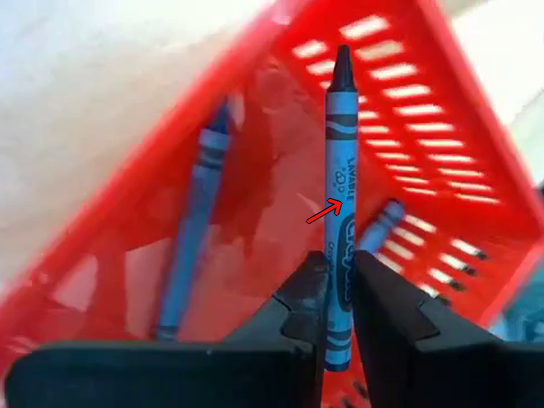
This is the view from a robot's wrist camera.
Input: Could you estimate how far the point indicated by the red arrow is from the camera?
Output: 9.3 cm
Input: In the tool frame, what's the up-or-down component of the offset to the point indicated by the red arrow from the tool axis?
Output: 2.4 cm up
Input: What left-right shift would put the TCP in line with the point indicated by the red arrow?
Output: 0.2 cm to the left
